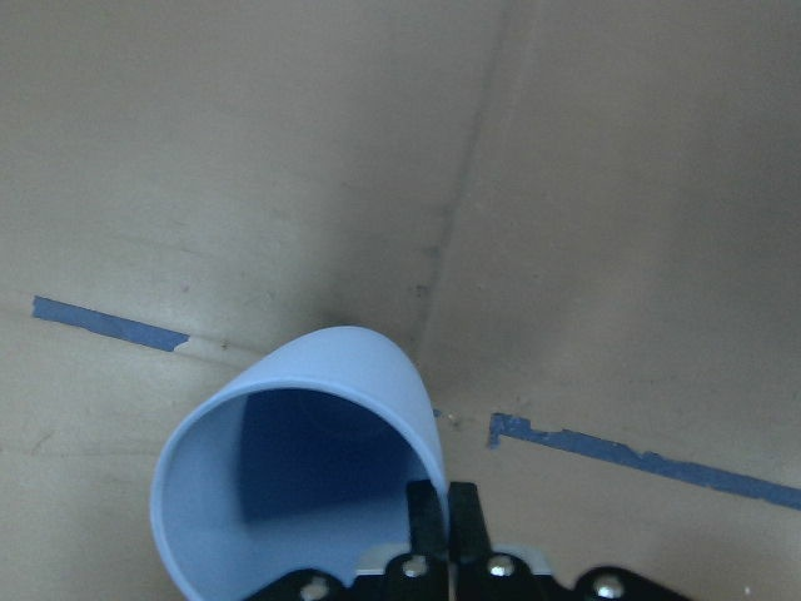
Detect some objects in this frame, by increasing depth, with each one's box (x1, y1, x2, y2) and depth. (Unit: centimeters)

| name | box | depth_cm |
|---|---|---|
| blue tape strip | [33, 297, 189, 352] | 27.1 |
| blue tape strip | [489, 413, 801, 511] | 27.6 |

